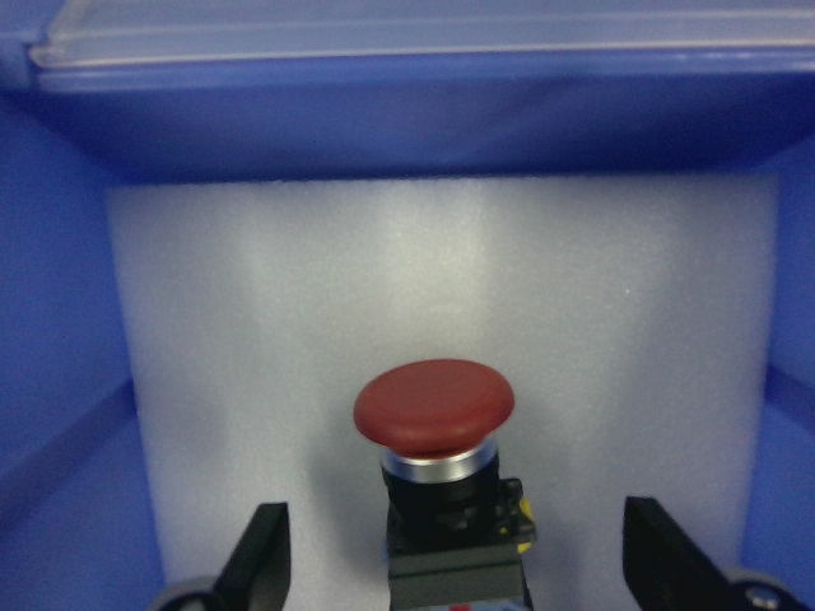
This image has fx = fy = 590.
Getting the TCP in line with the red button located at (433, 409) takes 0.6 cm to the left and 3.6 cm up.
